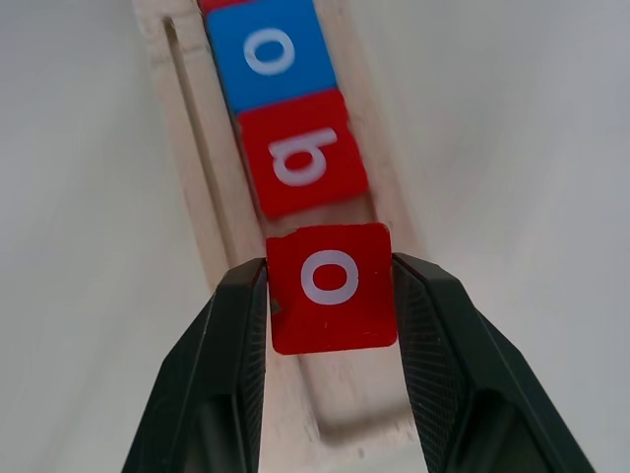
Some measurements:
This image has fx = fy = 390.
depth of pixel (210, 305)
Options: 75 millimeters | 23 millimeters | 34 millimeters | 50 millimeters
75 millimeters
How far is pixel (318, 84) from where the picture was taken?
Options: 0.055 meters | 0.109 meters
0.109 meters
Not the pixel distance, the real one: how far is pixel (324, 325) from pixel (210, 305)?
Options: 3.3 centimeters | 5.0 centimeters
3.3 centimeters
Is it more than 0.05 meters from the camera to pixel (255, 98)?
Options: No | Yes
Yes
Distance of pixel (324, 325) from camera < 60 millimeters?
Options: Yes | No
No
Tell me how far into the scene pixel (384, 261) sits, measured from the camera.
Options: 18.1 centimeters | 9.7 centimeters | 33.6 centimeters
9.7 centimeters
